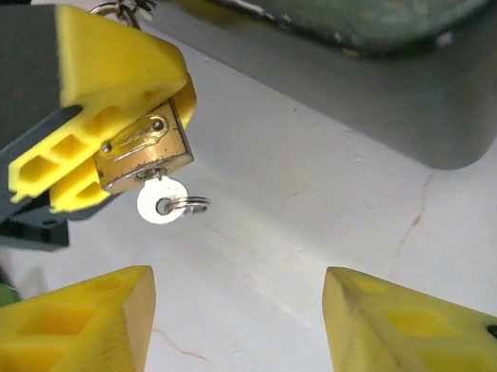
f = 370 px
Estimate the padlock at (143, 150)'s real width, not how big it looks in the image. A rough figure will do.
17mm
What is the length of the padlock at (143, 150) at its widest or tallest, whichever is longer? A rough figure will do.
29mm
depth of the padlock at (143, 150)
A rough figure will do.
114mm
